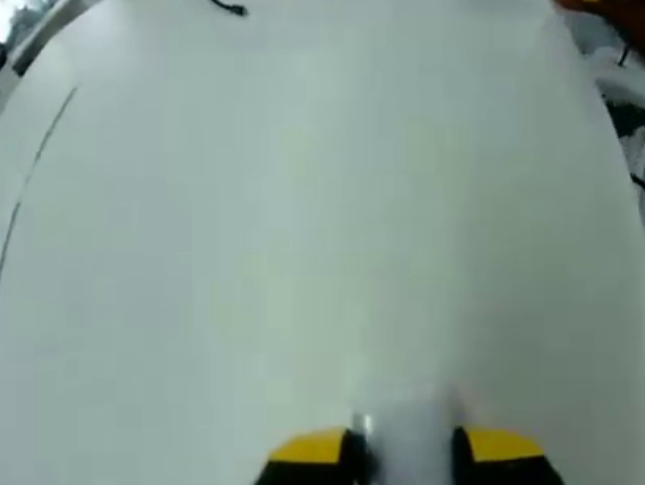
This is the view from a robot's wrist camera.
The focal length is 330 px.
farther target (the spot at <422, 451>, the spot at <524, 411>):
The spot at <524, 411>
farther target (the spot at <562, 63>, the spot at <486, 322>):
The spot at <562, 63>
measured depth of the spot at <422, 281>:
5.8 inches
